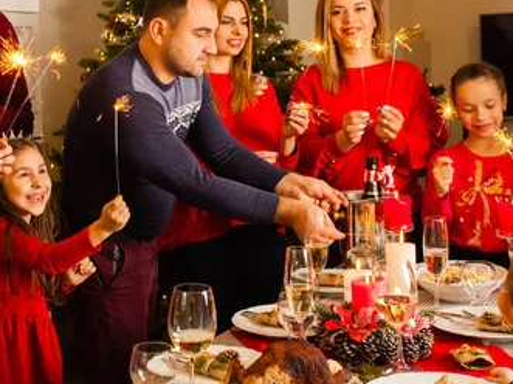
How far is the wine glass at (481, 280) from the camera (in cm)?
221.9
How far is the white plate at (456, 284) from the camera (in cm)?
221.3
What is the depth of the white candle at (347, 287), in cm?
205.9
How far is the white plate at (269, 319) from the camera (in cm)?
198.0
